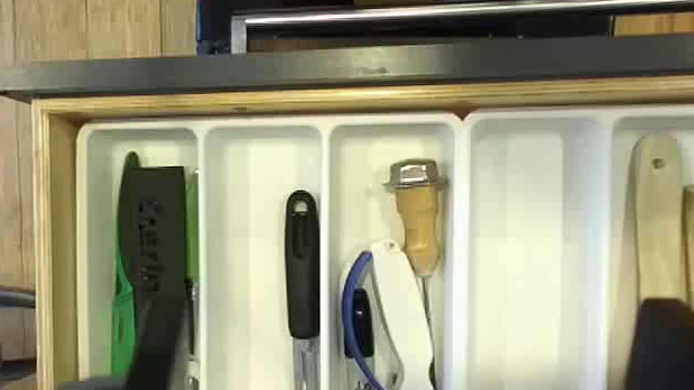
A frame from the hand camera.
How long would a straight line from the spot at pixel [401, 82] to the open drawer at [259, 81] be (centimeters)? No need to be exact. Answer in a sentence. The direct distance between the spot at pixel [401, 82] and the open drawer at [259, 81] works out to 10 cm.
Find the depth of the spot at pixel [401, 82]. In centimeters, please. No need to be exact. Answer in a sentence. The distance between the lens and the spot at pixel [401, 82] is 58 cm.
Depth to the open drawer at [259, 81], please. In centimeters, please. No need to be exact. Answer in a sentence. Measured from the camera, the open drawer at [259, 81] is 58 cm away.
